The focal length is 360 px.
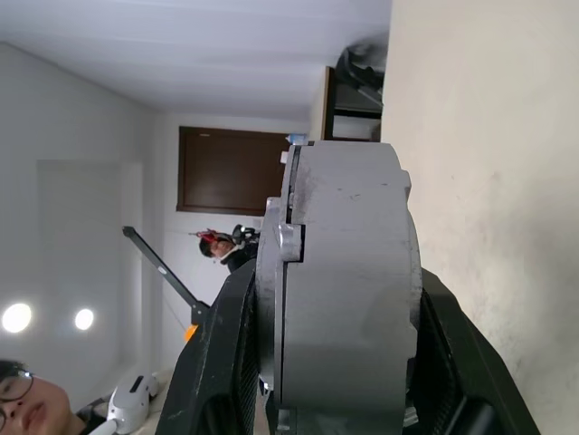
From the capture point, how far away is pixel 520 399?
6.0 cm

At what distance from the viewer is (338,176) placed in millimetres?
83

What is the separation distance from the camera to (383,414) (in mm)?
69

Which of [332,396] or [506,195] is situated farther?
[506,195]

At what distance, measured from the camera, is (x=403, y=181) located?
7.9cm

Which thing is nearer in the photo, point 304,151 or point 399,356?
point 399,356

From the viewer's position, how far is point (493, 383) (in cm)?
6.0

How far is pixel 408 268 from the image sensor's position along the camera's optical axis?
6.8 cm

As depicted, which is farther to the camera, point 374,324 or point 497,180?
point 497,180

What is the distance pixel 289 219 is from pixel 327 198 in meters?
0.01

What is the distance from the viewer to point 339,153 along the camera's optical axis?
0.09 metres

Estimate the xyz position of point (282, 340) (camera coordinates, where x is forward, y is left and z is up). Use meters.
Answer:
(0.068, 0.001, -0.023)

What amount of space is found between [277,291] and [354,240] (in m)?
0.02

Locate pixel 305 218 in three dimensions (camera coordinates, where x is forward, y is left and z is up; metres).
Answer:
(0.073, -0.004, 0.000)

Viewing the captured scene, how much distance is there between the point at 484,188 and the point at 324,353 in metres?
0.30

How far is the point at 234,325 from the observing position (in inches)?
2.60

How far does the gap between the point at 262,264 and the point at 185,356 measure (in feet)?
0.08

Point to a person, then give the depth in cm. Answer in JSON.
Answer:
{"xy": [26, 399], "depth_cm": 62.7}
